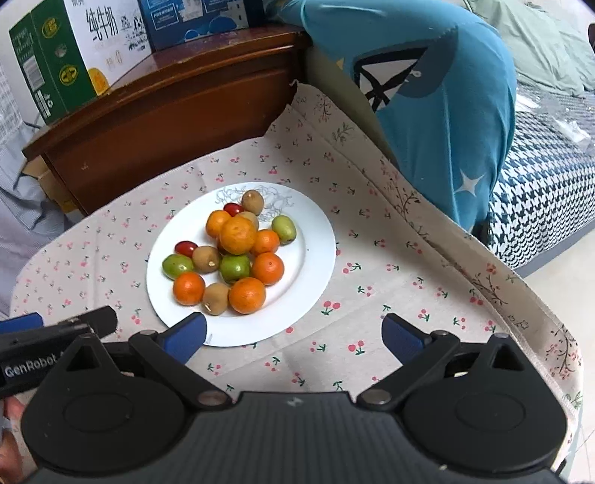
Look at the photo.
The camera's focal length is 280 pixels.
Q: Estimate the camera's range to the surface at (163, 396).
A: Roughly 5.1 cm.
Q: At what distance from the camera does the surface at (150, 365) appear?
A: Roughly 6.6 cm.
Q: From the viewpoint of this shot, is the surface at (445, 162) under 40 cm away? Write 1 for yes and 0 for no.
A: 1
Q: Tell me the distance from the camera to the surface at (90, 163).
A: Roughly 35.8 cm.
